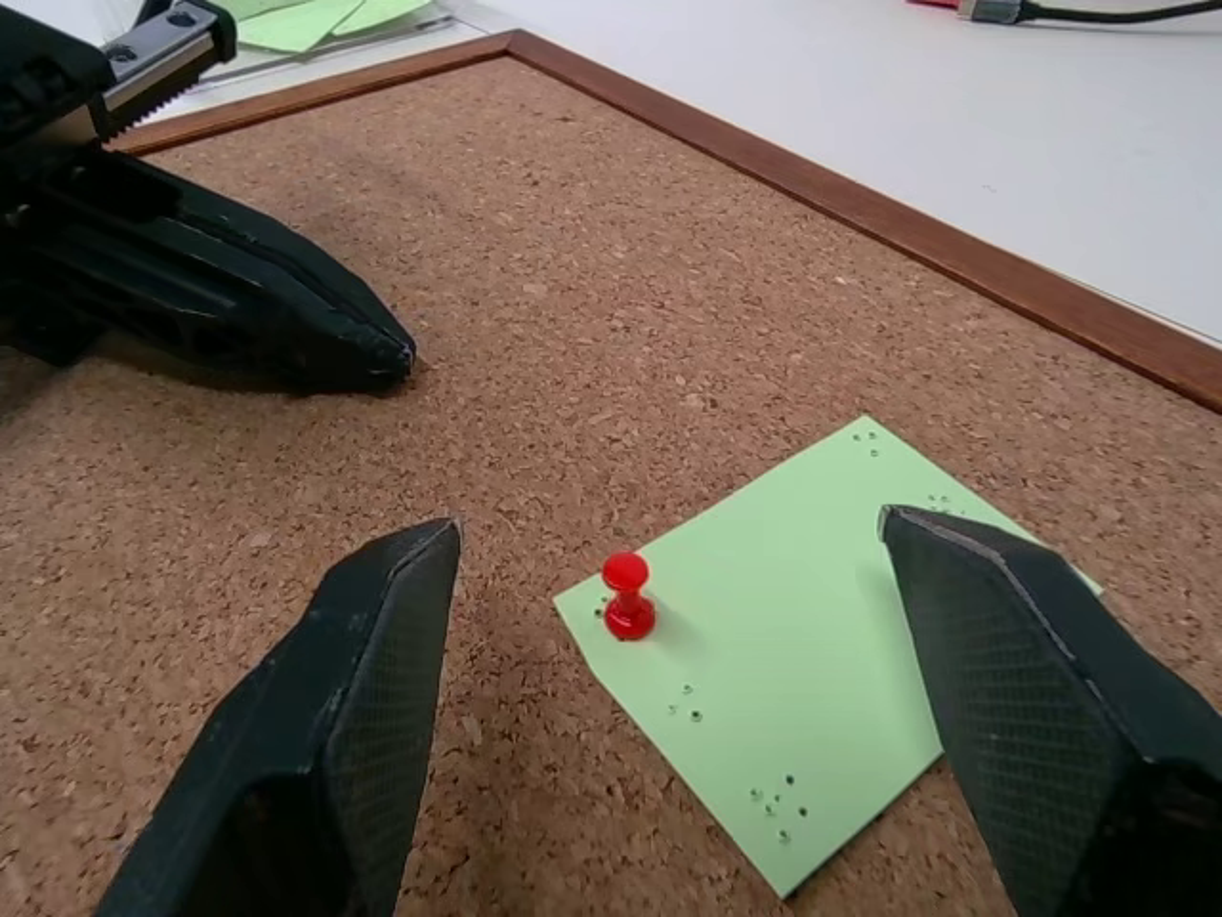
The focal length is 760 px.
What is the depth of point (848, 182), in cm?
21.4
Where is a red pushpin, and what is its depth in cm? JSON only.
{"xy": [627, 597], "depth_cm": 11.2}
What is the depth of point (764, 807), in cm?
9.9
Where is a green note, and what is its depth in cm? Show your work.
Pixel: (823, 612)
Opposite edges: (724, 498), (938, 755)
Apparent span = sqrt((938 - 724)^2 + (755 - 498)^2) = 334 px
True span: about 5.2 cm
Distance = focal length * true span / apparent span = 760 * 5.2 / 334 = 11.8 cm
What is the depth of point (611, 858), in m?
0.10
